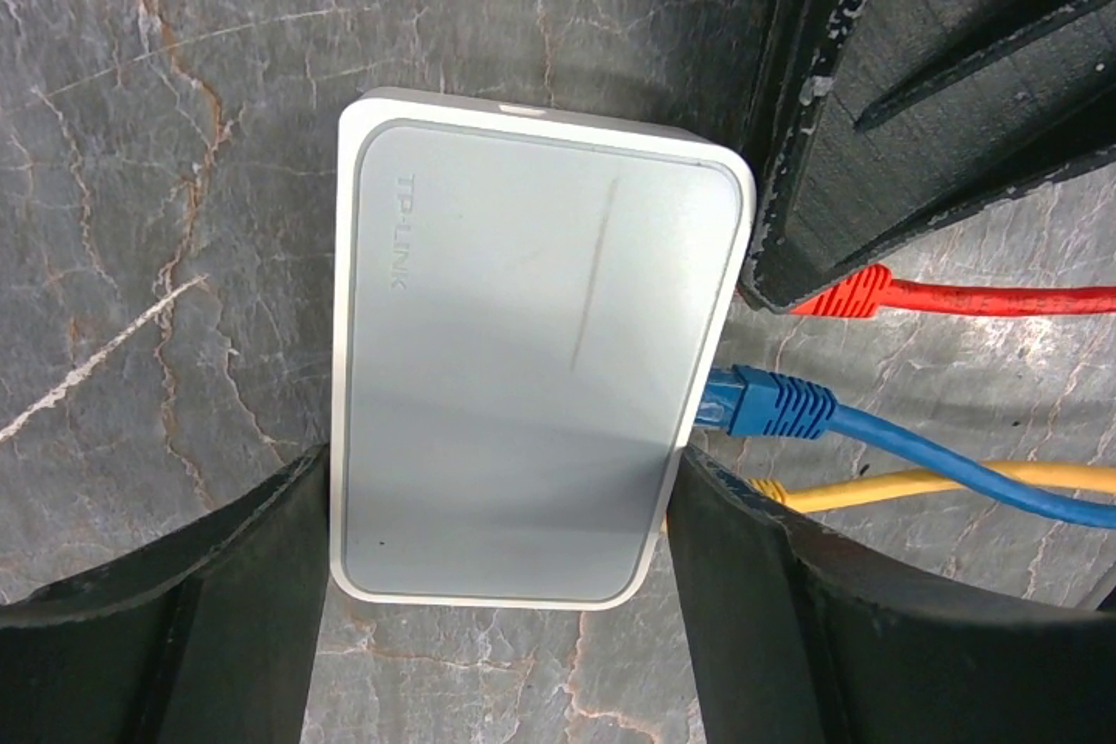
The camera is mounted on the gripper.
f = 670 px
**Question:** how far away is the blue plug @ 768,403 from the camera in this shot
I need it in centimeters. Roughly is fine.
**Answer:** 14

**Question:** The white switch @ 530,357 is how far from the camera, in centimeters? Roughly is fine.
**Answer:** 12

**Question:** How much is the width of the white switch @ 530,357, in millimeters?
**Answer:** 69

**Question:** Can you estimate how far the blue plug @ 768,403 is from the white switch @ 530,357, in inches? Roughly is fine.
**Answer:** 2

